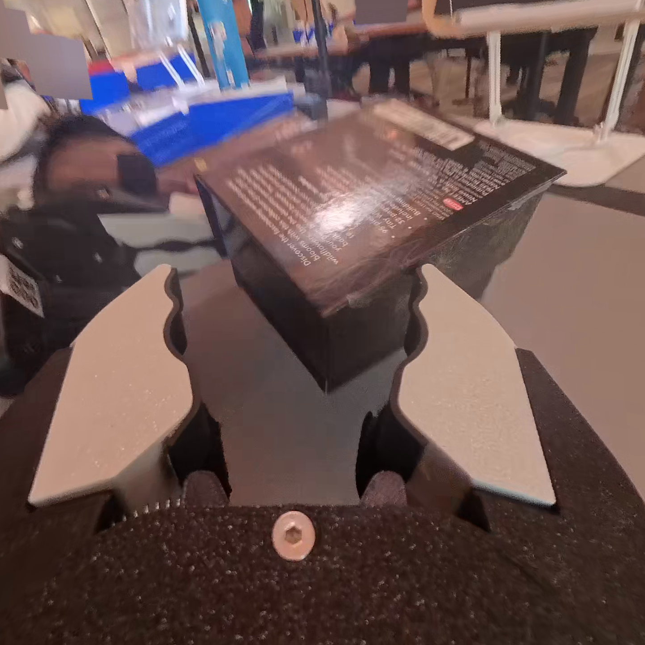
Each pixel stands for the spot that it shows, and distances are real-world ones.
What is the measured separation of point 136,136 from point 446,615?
64.5cm

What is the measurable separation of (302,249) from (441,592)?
11.9 cm

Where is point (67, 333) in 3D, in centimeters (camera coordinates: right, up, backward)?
(-17.7, -0.6, -24.2)

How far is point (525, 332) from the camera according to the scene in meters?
0.27

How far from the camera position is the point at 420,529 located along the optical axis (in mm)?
55

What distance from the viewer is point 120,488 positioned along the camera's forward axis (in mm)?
61

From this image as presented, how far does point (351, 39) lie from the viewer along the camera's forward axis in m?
2.08

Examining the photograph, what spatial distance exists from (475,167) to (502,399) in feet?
0.43

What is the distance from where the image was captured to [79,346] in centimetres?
8.5

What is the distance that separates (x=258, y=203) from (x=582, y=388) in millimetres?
220

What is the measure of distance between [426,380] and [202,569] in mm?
54

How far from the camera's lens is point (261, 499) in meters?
0.21

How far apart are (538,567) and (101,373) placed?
0.09 meters

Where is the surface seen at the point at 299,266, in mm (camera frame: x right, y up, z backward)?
(-10, 24, -144)

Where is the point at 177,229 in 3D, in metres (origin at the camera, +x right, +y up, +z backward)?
(-0.092, 0.060, -0.217)

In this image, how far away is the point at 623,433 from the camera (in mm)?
213

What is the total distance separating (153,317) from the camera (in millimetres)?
94

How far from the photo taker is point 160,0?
3.263 ft
